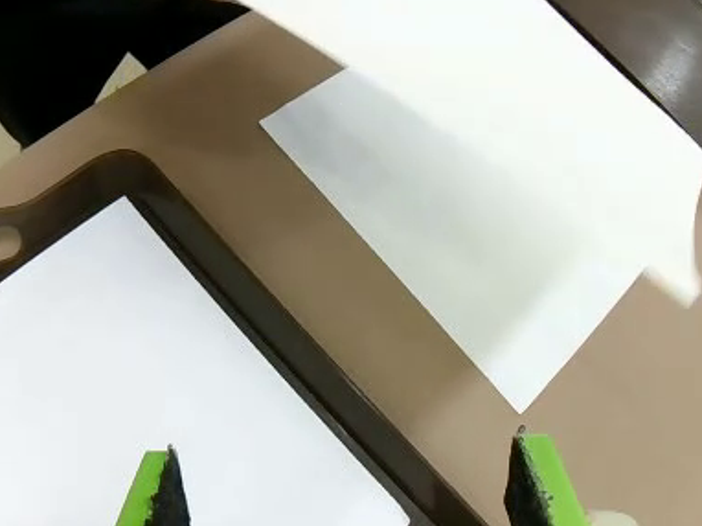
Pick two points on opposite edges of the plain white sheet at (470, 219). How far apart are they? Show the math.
Actual span ~ 29.4 cm
Edge pixels: (340, 74), (581, 343)
Span in the image = sqrt((581 - 340)**2 + (343 - 74)**2) = 361 px
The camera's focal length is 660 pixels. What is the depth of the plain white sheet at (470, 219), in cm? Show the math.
Distance = focal length * actual span / span in the image = 660 * 29.4 / 361 = 53.8 cm
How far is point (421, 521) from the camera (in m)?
0.419
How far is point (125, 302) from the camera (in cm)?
42.8
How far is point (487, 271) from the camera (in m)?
0.499
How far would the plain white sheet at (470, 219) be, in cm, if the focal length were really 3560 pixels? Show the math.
Distance = focal length * actual span / span in the image = 3560 * 29.4 / 361 = 289.9 cm
